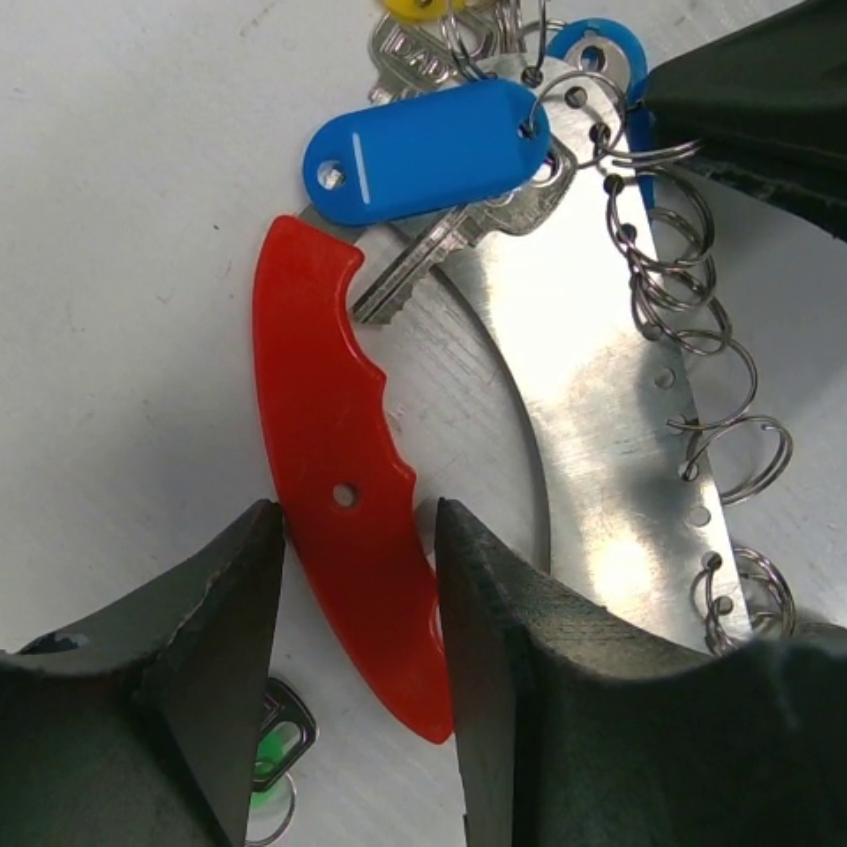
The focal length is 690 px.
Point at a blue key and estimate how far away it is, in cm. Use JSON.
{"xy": [459, 145], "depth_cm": 13.6}
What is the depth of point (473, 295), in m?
0.148
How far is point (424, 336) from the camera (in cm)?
15.0
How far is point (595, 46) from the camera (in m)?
0.143
